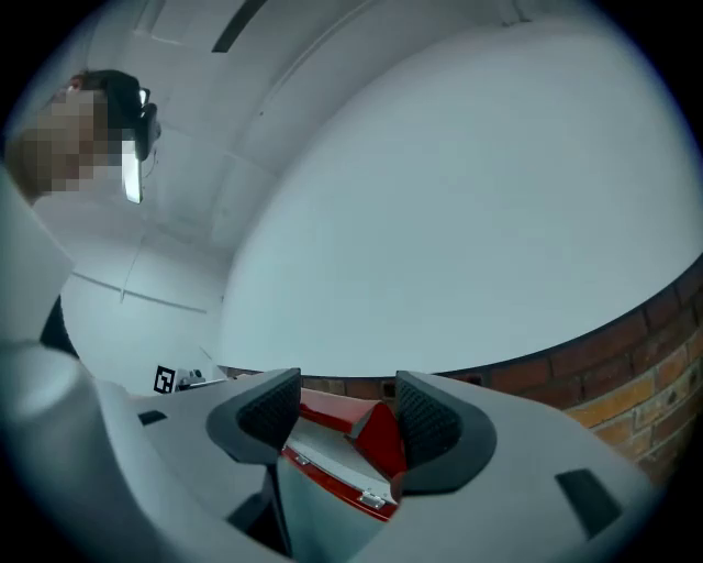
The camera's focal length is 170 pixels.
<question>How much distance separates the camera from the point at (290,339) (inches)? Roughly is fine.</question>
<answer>19 in</answer>
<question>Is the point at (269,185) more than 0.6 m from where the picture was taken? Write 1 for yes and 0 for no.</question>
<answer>1</answer>
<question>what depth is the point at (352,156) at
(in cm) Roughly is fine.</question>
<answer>54 cm</answer>
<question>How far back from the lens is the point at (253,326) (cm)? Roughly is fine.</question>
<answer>77 cm</answer>
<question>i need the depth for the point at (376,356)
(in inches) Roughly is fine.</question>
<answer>11 in</answer>
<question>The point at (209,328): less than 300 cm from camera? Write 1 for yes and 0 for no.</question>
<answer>1</answer>
